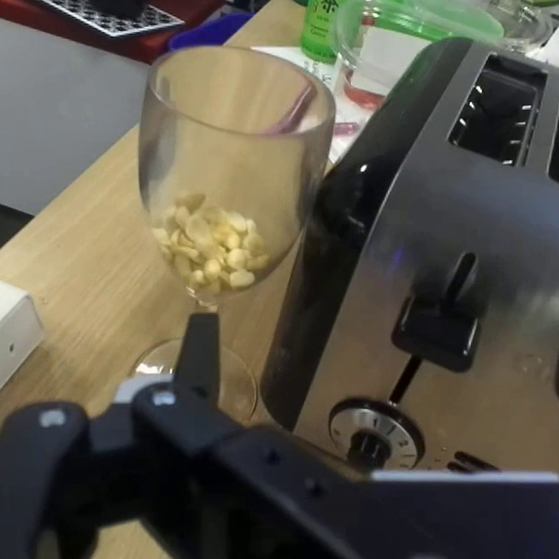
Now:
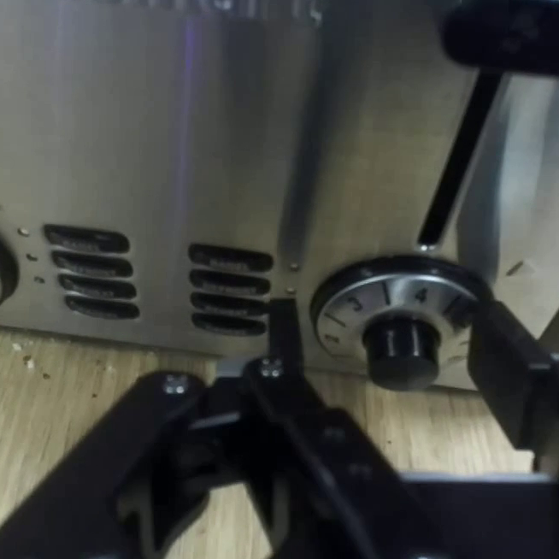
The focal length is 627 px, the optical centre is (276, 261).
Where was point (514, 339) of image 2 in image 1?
on the gripper
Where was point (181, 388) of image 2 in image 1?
on the gripper
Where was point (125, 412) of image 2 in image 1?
on the gripper
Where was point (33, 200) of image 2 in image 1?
[463, 441]
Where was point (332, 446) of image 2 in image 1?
on the gripper
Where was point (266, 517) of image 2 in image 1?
on the gripper
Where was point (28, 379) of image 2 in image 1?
hidden
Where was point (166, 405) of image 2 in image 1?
on the gripper
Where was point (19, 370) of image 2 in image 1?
hidden
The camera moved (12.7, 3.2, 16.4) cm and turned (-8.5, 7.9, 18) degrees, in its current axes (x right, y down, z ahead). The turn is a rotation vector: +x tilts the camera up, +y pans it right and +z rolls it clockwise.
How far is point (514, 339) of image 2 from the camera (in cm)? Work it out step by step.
In image 1: it moves with the camera, so can't triangulate
Depth ≈ 14.2 cm
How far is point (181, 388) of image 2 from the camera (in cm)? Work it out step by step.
In image 1: it moves with the camera, so can't triangulate
Depth ≈ 11.6 cm
